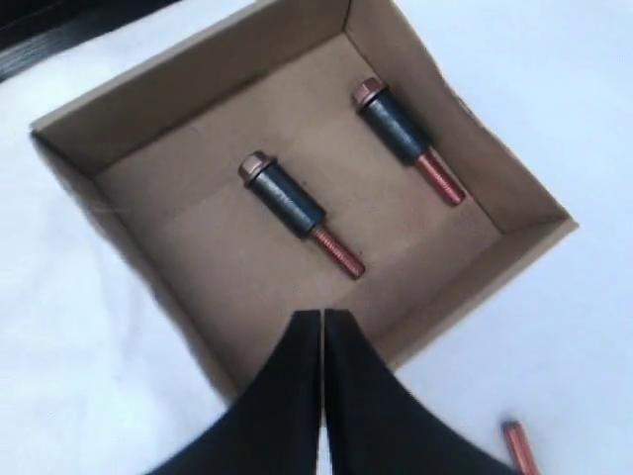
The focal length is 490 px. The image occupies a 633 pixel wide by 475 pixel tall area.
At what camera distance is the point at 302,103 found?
22.4 centimetres

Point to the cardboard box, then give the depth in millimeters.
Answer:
(139,130), 200 millimeters

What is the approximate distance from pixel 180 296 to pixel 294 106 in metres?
0.10

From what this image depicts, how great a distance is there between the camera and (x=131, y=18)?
0.23m

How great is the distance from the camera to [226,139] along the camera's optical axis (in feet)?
0.71

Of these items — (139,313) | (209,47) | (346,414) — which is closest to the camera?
(346,414)

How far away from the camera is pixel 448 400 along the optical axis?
21.4 centimetres

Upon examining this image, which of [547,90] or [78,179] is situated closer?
[78,179]

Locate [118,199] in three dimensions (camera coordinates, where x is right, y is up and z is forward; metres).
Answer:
(-0.084, 0.007, 0.208)

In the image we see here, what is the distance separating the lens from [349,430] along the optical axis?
0.07m

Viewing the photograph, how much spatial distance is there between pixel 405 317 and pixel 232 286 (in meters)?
0.07

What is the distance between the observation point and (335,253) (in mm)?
206

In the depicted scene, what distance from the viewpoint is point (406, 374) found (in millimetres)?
214

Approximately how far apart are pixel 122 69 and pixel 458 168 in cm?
15.7

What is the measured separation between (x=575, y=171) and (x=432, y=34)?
98 mm

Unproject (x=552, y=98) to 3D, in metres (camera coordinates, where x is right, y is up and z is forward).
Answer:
(0.119, 0.059, 0.248)

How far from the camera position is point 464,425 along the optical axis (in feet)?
0.70
